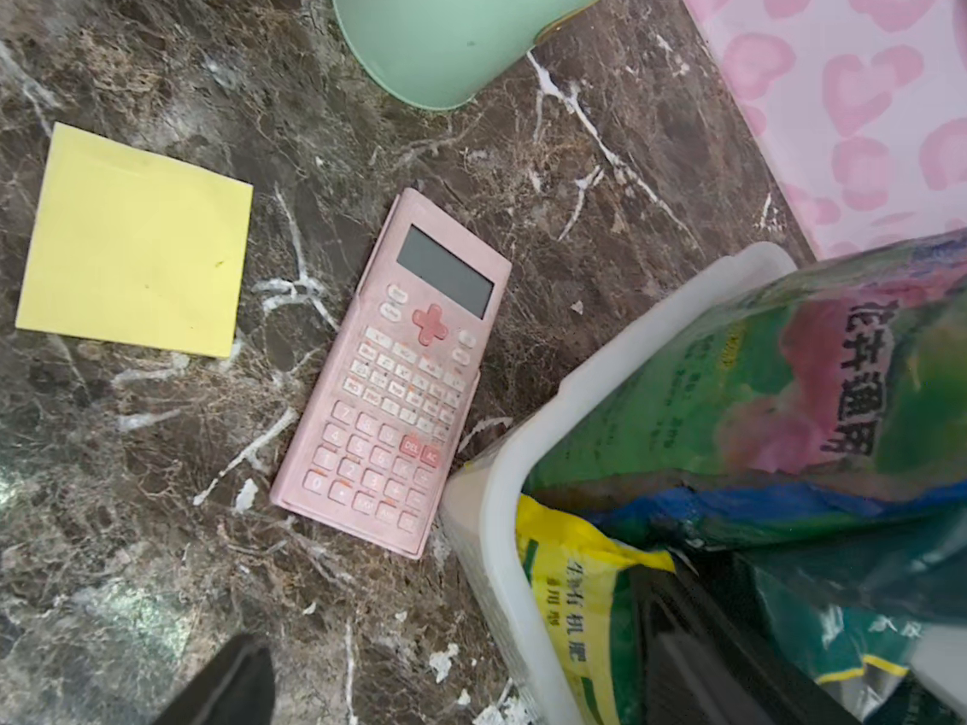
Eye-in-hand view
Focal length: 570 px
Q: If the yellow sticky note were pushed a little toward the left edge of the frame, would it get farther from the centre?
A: yes
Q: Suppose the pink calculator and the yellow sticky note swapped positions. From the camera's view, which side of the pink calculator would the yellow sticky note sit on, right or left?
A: right
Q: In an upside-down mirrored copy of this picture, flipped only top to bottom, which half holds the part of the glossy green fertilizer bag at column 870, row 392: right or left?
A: right
